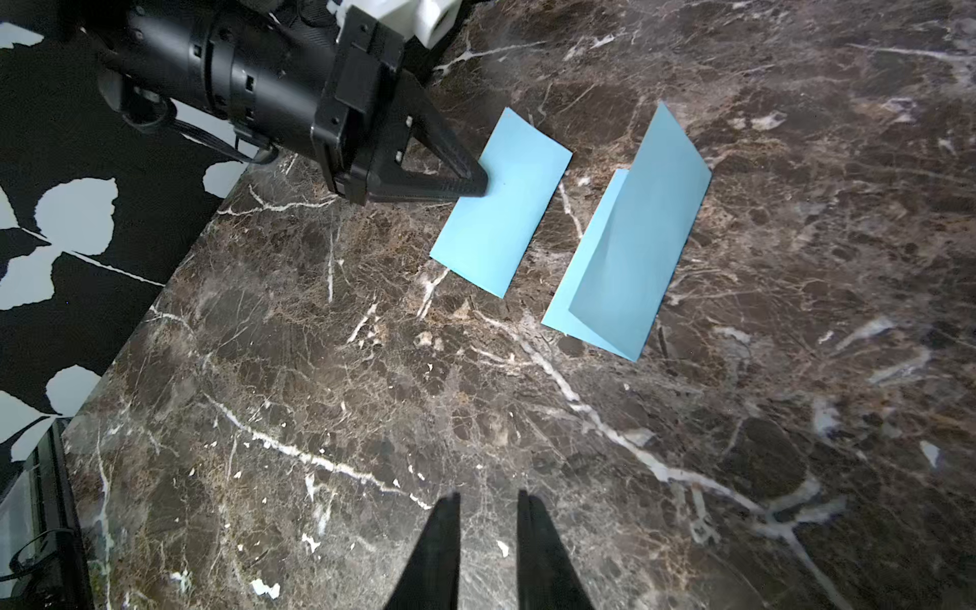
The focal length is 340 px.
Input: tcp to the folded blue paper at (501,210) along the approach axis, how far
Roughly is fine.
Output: 18 centimetres
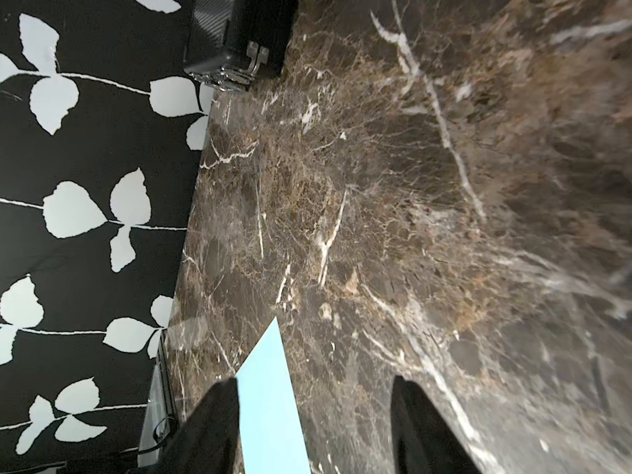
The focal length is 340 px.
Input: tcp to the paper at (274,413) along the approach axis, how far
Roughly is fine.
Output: 12 centimetres
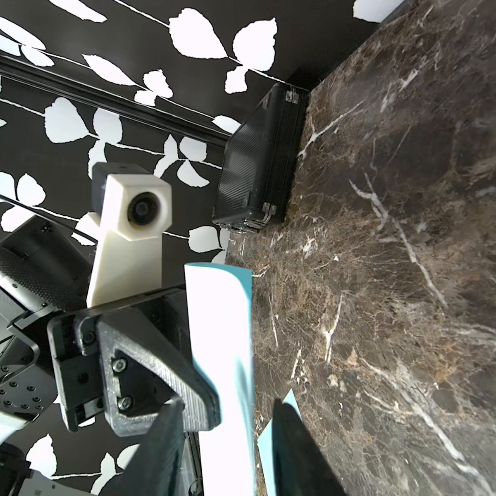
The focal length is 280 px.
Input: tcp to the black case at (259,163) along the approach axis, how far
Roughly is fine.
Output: 40 centimetres
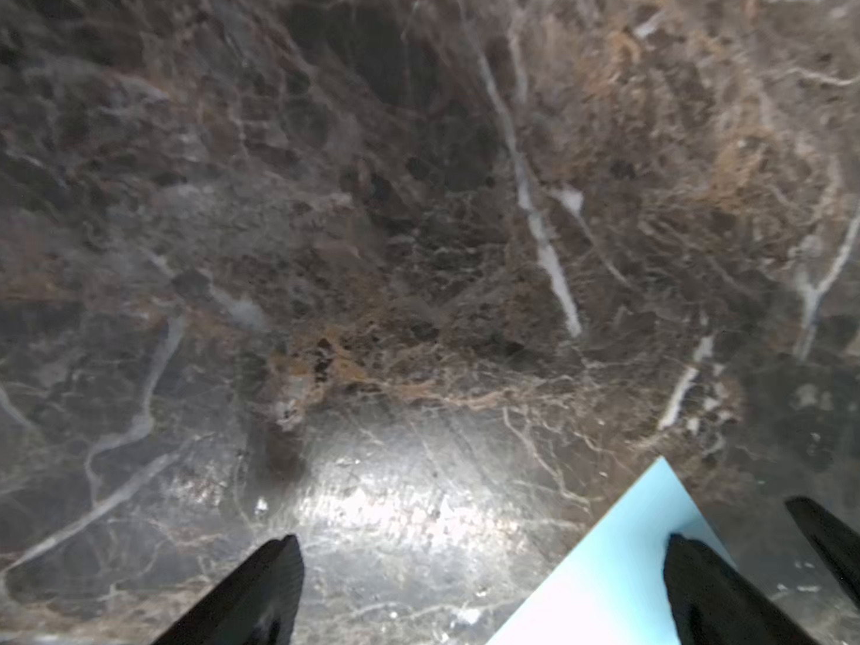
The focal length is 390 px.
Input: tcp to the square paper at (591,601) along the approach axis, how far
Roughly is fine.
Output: 3 centimetres
